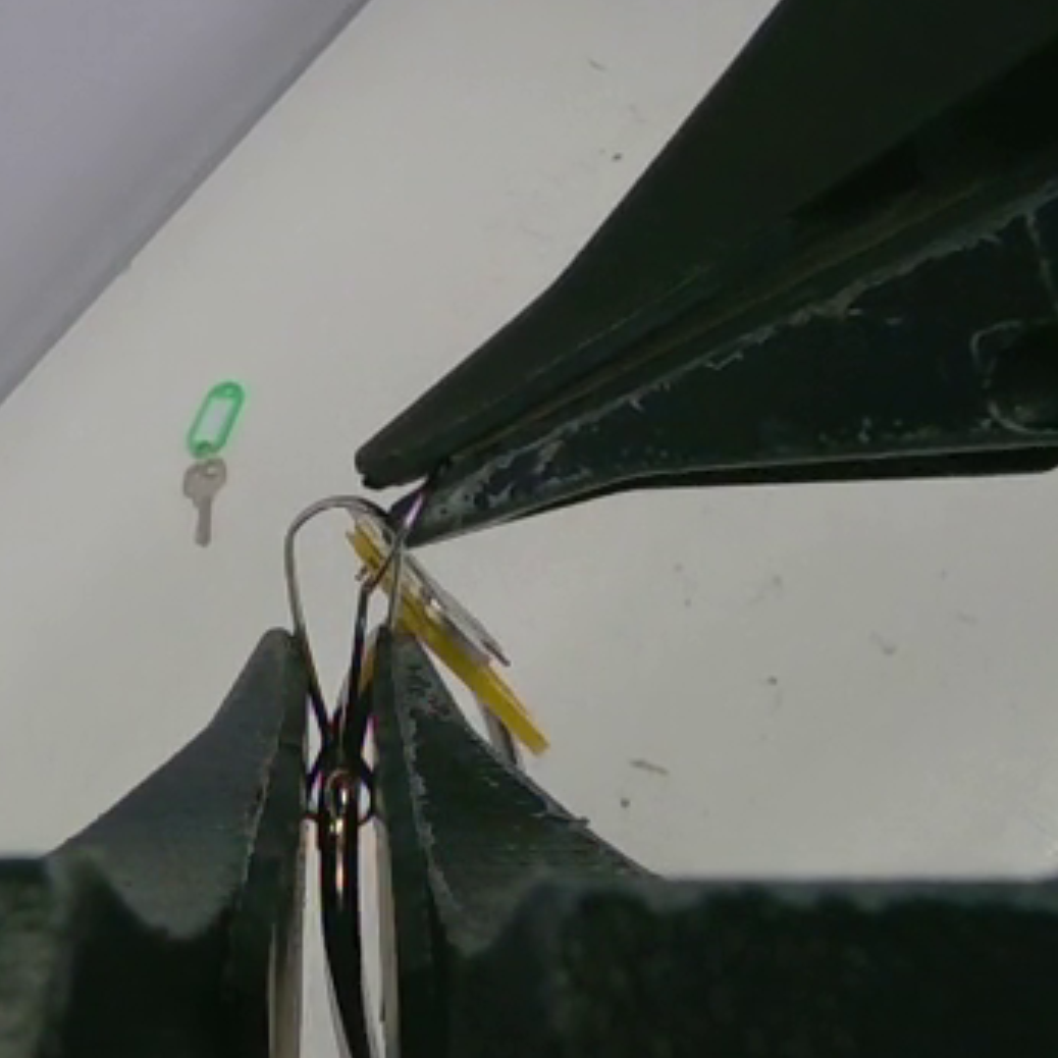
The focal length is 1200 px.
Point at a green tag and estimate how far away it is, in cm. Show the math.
Position in the image: (221, 405)
Edge pixels: (196, 458), (233, 384)
Span in pixels = √((233 - 196)² + (458 - 384)²) = 83 px
Real span ≈ 4.7 cm
Depth = focal length · real span / span in pixels = 1200 · 4.7 / 83 = 68.0 cm
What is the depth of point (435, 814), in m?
0.09
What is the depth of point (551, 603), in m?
0.51
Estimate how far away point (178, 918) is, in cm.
6.3
